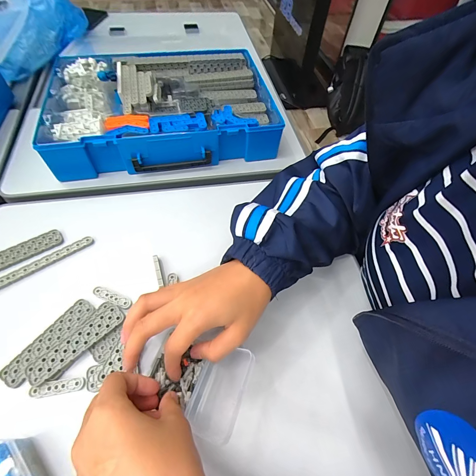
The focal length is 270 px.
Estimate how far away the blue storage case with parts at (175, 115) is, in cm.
48.2
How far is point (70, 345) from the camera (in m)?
0.287
